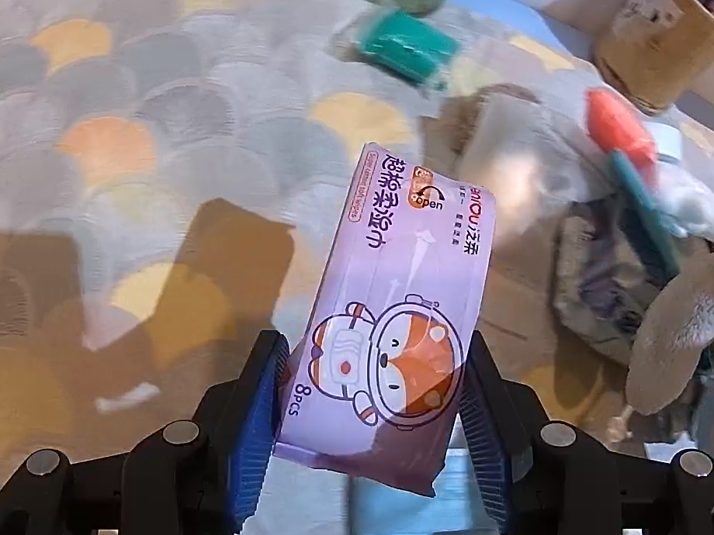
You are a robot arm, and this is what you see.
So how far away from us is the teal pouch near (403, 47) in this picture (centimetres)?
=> 28.1 centimetres.
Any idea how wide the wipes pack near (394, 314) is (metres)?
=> 0.040 metres.
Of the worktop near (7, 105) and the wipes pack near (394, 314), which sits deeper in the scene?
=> The worktop.
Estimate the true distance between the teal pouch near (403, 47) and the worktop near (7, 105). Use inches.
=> 9.6 inches.
